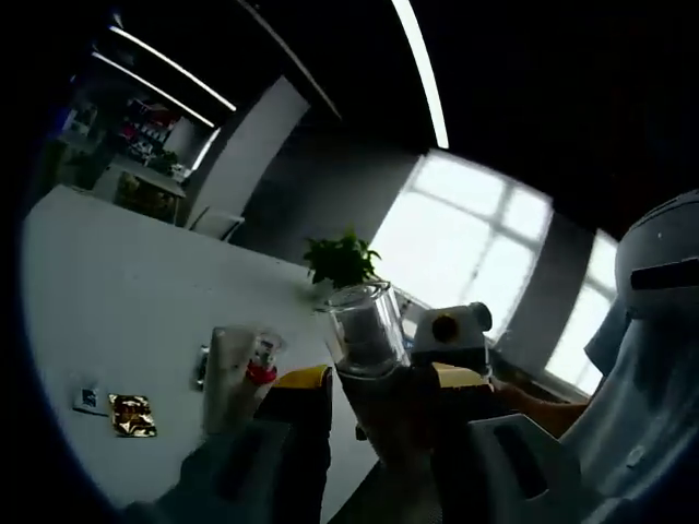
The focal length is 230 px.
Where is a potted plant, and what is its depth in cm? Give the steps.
Position in the image: (341, 262)
Endpoints: (311, 268), (373, 251)
Size in the image = √((373 − 311)² + (268 − 251)²) = 64 px
Physical size ≈ 31.7 cm
Depth = focal length × physical size / size in the image = 230 × 31.7 / 64 = 113.9 cm
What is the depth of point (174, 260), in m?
0.522
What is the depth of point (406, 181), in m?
2.552
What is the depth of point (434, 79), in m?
1.329
